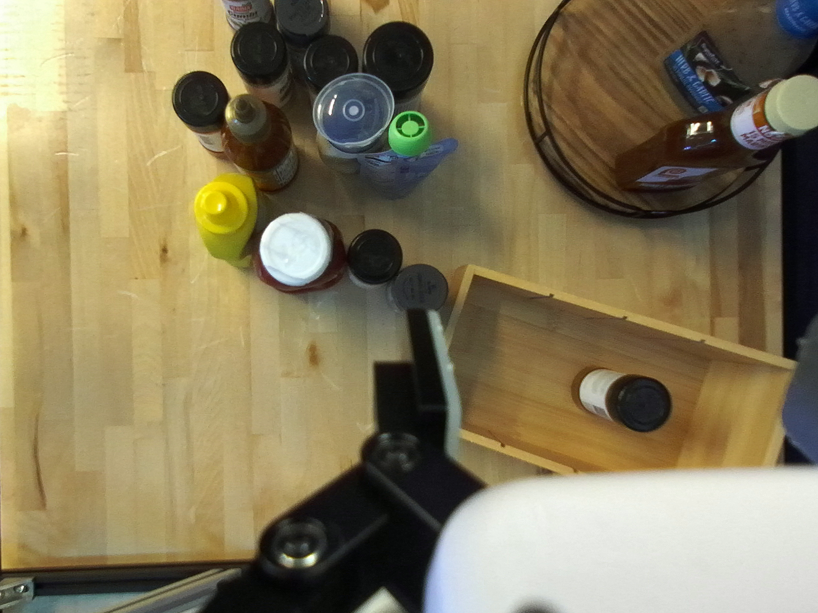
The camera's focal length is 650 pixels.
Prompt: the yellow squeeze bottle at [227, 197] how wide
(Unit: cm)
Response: Around 4.5 cm.

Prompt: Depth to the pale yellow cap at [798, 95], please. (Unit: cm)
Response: Around 40.1 cm.

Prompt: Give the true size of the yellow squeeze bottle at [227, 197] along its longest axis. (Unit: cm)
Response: Around 6.8 cm.

